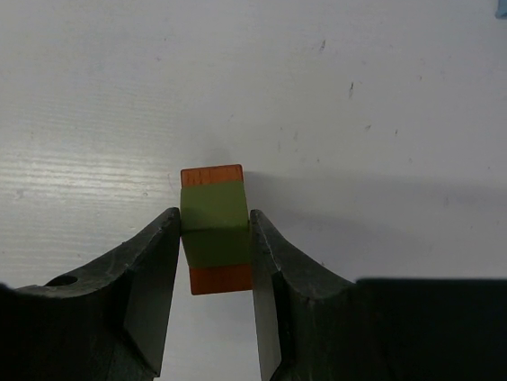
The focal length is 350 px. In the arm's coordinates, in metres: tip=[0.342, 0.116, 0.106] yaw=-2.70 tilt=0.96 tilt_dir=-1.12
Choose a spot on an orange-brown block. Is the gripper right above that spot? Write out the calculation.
Orange-brown block: pixel (226, 278)
Where the gripper would land: (213, 218)
Gap right in the image ≈ 0.004 m
Gap up in the image ≈ -0.029 m
Image right, in the arm's axes = (cos(yaw), sin(yaw)) = (cos(-2.70), sin(-2.70)) = (-0.904, -0.427)
Image up, in the arm's axes = (-sin(yaw), cos(yaw)) = (0.427, -0.904)
Move = gap right * image right + gap up * image up = 0.004 * (-0.904, -0.427) + (-0.029) * (0.427, -0.904) = (-0.016, 0.025) m
Target = tip + move = (0.342, 0.116) + (-0.016, 0.025) = (0.326, 0.141) m
Length of the move = sqrt((-0.016)^2 + 0.025^2) = 0.030 m
Lined up (within 0.02 m)? 0.030 >= 0.02, so no
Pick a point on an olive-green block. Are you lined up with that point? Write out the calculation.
Olive-green block: pixel (214, 209)
Where the gripper would land: (213, 218)
Gap right in the image ≈ -0.001 m
Gap up in the image ≈ 0.004 m
Image right, in the arm's axes = (cos(yaw), sin(yaw)) = (cos(-2.70), sin(-2.70)) = (-0.904, -0.427)
Image up, in the arm's axes = (-sin(yaw), cos(yaw)) = (0.427, -0.904)
Move = gap right * image right + gap up * image up = -0.001 * (-0.904, -0.427) + 0.004 * (0.427, -0.904) = (0.003, -0.003) m
Target = tip + move = (0.342, 0.116) + (0.003, -0.003) = (0.345, 0.113) m
Length of the move = sqrt(0.003^2 + (-0.003)^2) = 0.004 m
Lined up (within 0.02 m)? 0.004 < 0.02, so yes
